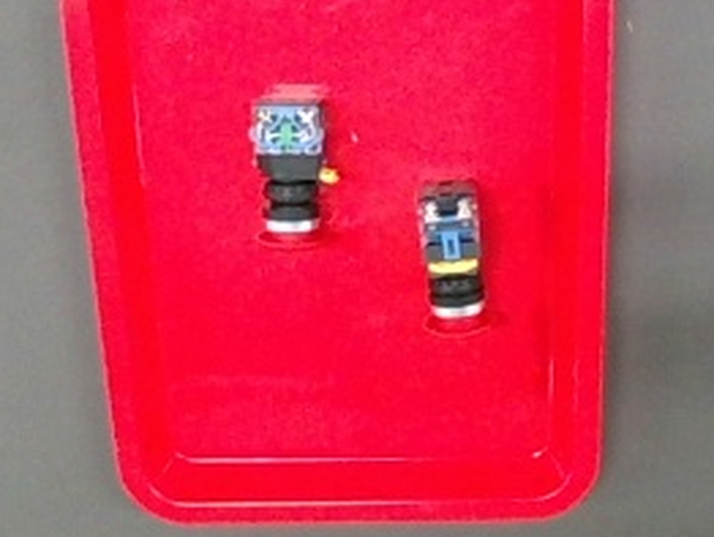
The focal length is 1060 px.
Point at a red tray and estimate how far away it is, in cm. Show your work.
Position in the image: (284, 385)
Opposite edges: (85, 205), (606, 205)
Span in pixels = 606 − 85 = 521 px
True span ≈ 26.8 cm
Depth = focal length × true span ÷ span in pixels = 1060 × 26.8 ÷ 521 = 54.5 cm
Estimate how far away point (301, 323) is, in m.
0.583
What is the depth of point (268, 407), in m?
0.598
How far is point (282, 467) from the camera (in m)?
0.607
